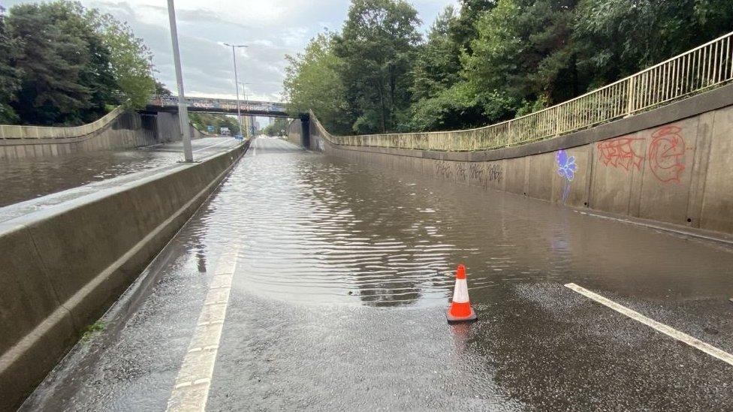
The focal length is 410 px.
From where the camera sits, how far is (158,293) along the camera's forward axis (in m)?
4.55

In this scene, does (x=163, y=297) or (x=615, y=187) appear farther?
(x=615, y=187)

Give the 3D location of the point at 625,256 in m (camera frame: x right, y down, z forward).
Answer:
(3.87, 0.75, 6.07)

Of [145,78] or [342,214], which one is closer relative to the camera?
[342,214]

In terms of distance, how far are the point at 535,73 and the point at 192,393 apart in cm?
1698

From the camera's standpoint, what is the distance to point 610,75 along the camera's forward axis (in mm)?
15406

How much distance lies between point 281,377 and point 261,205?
8673mm

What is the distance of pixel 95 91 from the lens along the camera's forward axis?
136 ft

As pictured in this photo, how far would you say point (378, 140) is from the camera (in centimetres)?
3139

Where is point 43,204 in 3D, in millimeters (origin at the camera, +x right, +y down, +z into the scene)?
(-3684, -17, 4621)

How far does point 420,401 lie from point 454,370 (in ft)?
1.59

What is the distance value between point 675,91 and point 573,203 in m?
3.44

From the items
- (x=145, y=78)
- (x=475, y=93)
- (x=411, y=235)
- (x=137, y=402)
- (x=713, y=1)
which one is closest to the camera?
(x=137, y=402)

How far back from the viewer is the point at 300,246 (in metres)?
6.73

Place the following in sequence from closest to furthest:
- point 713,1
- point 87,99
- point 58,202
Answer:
point 58,202 → point 713,1 → point 87,99

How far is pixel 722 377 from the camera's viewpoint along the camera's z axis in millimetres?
2838

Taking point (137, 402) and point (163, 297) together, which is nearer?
point (137, 402)

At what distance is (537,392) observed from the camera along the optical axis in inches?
107

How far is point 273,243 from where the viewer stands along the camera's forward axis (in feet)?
22.7

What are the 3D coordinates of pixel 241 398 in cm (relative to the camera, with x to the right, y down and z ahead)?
(-81, 124, 262)

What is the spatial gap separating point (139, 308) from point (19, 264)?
1360 mm

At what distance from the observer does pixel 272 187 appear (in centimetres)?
1528

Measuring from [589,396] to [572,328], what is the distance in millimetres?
1074
